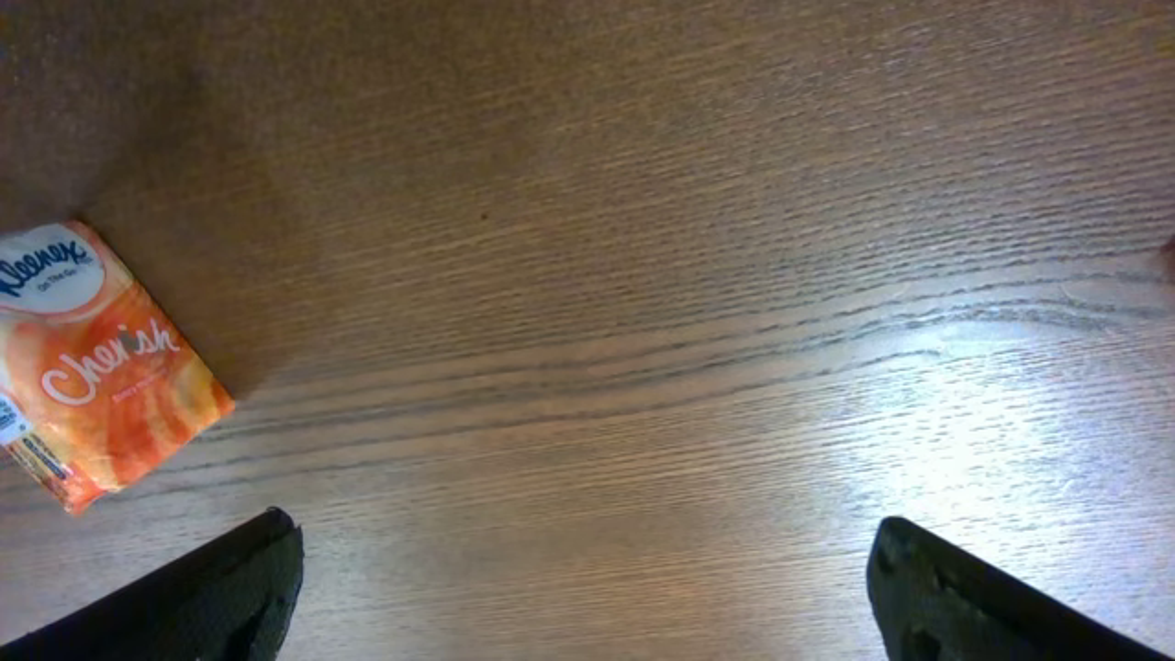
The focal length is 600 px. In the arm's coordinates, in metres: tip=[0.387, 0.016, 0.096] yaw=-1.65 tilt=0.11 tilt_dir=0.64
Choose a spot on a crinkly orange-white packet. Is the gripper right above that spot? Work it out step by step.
Crinkly orange-white packet: pixel (112, 393)
Going straight down, the gripper lands at: (606, 328)
Error right in the picture ≈ -0.148 m
Error up in the picture ≈ -0.014 m
Picture right, in the arm's axes = (cos(yaw), sin(yaw)) = (cos(-1.65), sin(-1.65)) = (-0.079, -0.997)
Picture up, in the arm's axes = (-sin(yaw), cos(yaw)) = (0.997, -0.079)
Move = error right × picture right + error up × picture up = -0.148 × (-0.079, -0.997) + (-0.014) × (0.997, -0.079) = (-0.002, 0.149) m
Goal = tip + move = (0.387, 0.016) + (-0.002, 0.149) = (0.385, 0.165) m
Length of the move = √((-0.002)² + 0.149²) = 0.149 m
Lined up (within 0.02 m)? 0.149 ≥ 0.02, so no
